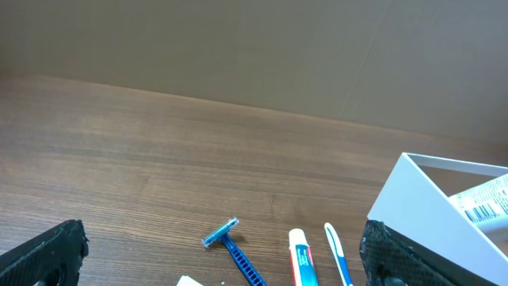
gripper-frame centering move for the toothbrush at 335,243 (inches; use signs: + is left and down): -4.7, 6.8
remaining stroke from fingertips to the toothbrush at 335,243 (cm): 15.6
